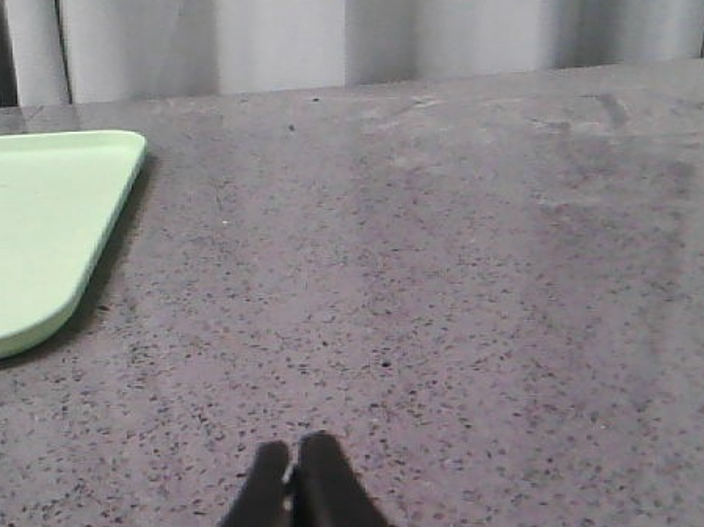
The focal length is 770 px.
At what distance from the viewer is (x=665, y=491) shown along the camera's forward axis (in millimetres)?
220

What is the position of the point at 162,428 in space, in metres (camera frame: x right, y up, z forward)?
(-0.062, -0.054, 0.247)

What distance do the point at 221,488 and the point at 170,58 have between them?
0.50 meters

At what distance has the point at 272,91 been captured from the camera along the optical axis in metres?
0.64

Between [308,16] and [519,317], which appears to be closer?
[519,317]

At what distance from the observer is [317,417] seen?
0.25 meters

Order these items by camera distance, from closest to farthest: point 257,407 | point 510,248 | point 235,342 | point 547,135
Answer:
point 257,407 < point 235,342 < point 510,248 < point 547,135

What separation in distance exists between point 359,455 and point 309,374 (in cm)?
4.6

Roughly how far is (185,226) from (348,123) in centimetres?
19.2

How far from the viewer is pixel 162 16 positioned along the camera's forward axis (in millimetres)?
627

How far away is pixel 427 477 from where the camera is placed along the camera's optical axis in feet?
0.74

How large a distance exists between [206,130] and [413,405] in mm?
345

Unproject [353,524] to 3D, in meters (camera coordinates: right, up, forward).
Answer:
(0.000, -0.029, 0.086)

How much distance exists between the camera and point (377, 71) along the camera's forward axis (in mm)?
656

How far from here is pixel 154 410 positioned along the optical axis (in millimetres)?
255

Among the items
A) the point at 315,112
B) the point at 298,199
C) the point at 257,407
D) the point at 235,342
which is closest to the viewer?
the point at 257,407

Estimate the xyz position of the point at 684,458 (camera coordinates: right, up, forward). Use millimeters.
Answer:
(96, -57, 232)

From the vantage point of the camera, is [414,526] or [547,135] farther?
[547,135]

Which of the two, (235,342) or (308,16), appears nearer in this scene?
(235,342)

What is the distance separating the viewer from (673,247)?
356 millimetres

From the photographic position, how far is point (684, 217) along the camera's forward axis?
0.39 meters

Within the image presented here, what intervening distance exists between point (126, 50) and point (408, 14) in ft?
0.76

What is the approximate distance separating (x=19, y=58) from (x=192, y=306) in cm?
40.5
